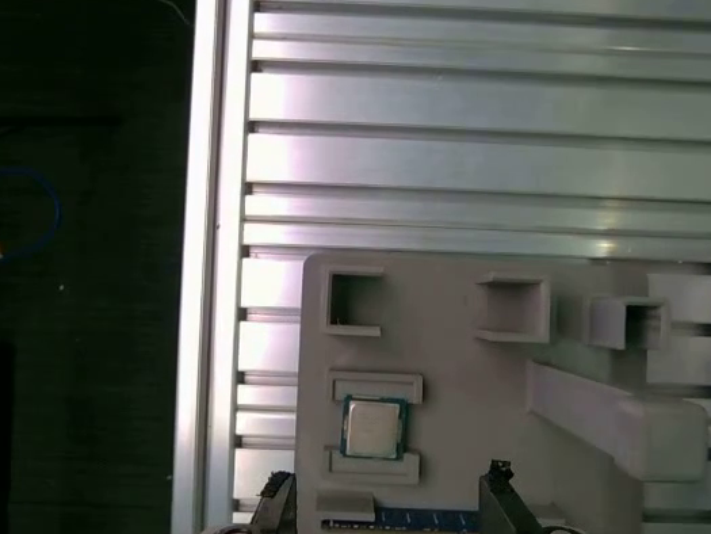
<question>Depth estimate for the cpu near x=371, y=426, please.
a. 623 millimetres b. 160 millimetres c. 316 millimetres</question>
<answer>c. 316 millimetres</answer>
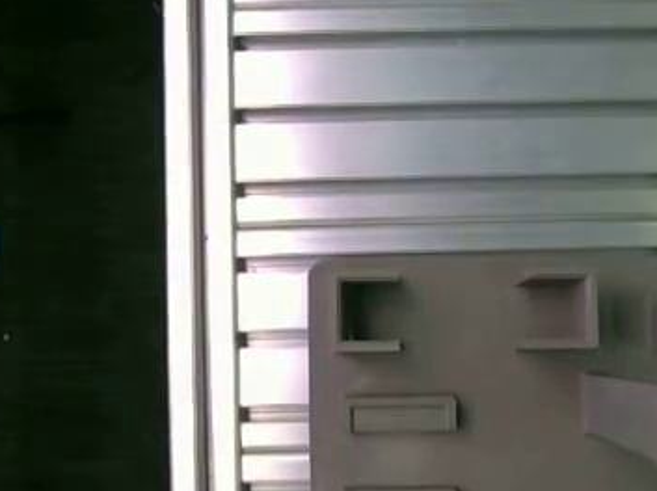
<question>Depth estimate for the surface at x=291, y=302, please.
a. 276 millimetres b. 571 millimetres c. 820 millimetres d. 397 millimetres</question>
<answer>d. 397 millimetres</answer>
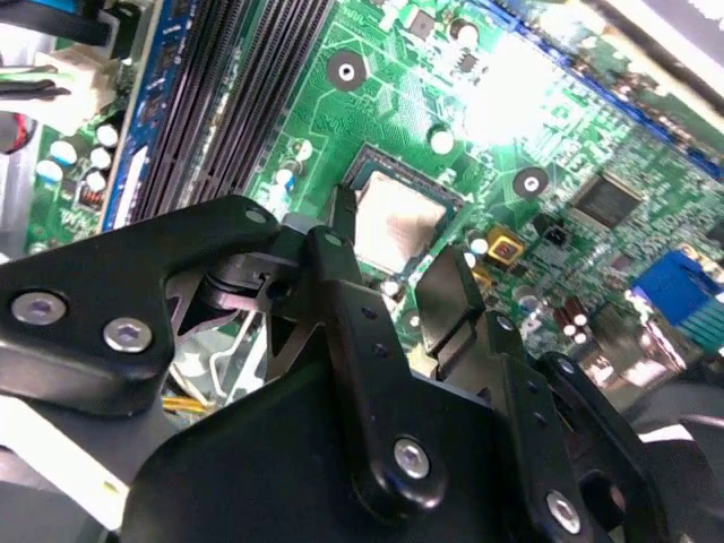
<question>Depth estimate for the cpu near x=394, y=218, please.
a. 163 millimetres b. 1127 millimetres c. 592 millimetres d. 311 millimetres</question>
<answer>a. 163 millimetres</answer>
